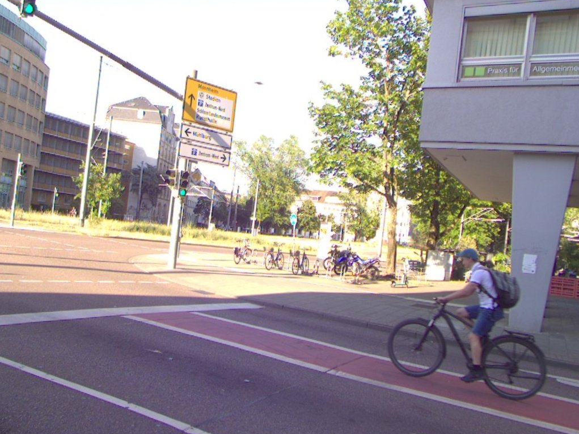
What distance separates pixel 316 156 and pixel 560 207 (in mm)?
13625

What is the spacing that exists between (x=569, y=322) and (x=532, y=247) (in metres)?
4.54

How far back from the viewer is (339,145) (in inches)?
1193

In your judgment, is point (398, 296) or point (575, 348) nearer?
point (575, 348)

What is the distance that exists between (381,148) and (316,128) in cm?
521

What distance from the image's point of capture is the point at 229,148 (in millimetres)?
18743

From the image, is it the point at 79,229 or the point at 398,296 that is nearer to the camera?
the point at 398,296

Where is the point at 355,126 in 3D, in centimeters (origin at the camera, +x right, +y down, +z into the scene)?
(300, -407, 2682)

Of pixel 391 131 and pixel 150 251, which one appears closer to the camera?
pixel 150 251

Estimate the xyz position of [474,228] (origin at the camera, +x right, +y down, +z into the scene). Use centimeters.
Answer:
(2257, 135, 7213)

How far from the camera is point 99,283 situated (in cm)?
1187

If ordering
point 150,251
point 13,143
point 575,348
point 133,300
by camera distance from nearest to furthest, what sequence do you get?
point 133,300 → point 575,348 → point 150,251 → point 13,143

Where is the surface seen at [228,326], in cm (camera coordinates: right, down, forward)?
(-102, 172, 907)

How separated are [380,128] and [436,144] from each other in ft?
41.4

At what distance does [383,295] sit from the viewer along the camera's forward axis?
19.3 metres

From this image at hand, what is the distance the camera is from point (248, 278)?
60.8ft

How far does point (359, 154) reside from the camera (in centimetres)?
2907

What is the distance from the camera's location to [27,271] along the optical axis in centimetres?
1189

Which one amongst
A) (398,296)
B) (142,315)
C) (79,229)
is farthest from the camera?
(79,229)

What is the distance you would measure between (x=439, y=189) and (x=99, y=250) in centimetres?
2241

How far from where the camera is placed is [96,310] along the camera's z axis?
8.45 meters

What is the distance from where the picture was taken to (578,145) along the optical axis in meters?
13.2

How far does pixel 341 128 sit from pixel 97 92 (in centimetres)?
1836
